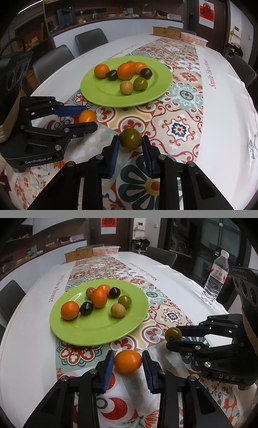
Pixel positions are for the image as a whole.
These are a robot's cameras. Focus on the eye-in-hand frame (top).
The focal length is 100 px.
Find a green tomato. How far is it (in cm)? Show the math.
Location: (131, 139)
Endpoints: (120, 139), (142, 139)
Size in the image = 142 - 120 = 22 px
Physical size ≈ 2.4 cm
Distance from the camera = focal length * physical size / size in the image = 100 * 2.4 / 22 = 10.9 cm
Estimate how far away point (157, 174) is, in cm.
6.2
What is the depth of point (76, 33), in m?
0.671
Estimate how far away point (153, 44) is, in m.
0.448
